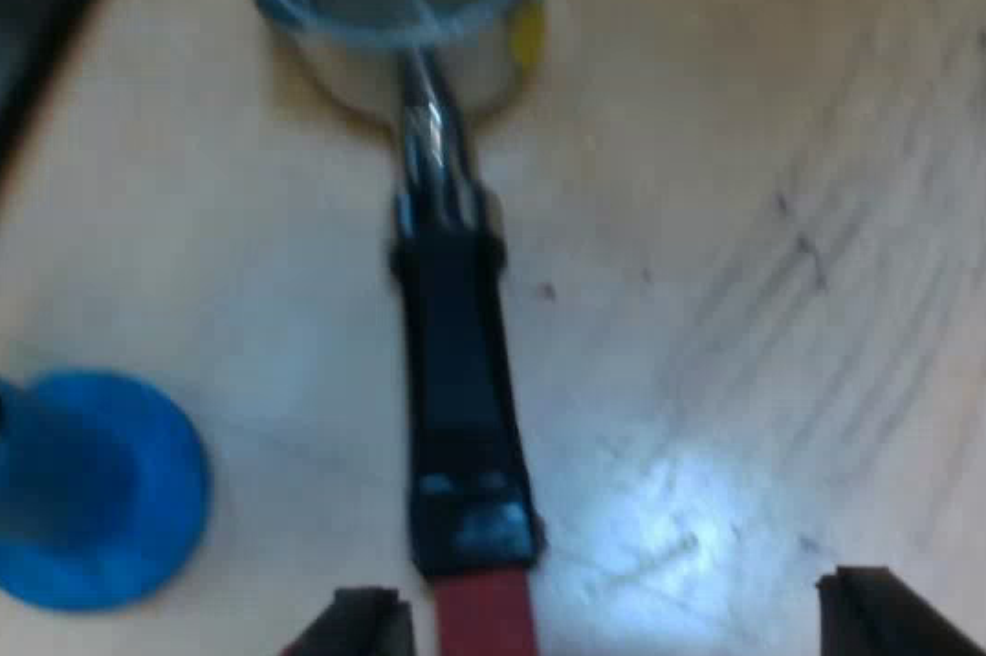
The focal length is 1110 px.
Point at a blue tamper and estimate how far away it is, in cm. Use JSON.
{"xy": [87, 495], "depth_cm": 21.1}
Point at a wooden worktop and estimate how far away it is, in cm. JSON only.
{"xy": [820, 220], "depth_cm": 26.4}
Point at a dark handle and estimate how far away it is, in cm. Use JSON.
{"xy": [464, 385], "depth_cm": 23.2}
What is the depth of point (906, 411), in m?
0.256
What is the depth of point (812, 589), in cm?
24.7
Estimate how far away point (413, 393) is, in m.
0.234
